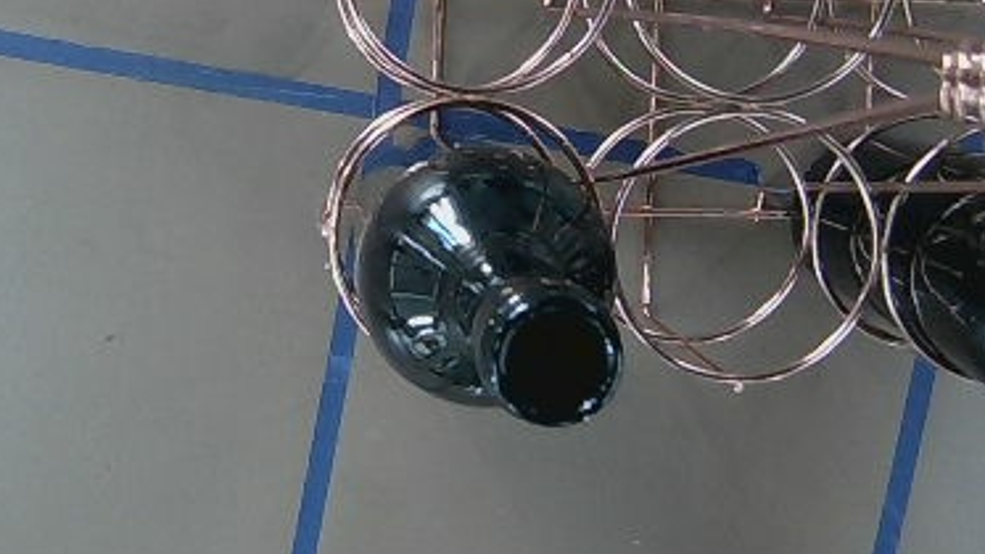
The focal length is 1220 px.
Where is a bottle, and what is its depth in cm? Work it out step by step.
Position in the image: (474, 215)
Endpoints: (357, 284), (613, 284)
Size in pixels = 613 - 357 = 256 px
Physical size ≈ 6.8 cm
Distance = focal length * physical size / size in pixels = 1220 * 6.8 / 256 = 32.4 cm
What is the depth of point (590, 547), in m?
0.499
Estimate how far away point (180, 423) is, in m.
0.489
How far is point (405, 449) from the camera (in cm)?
49.3
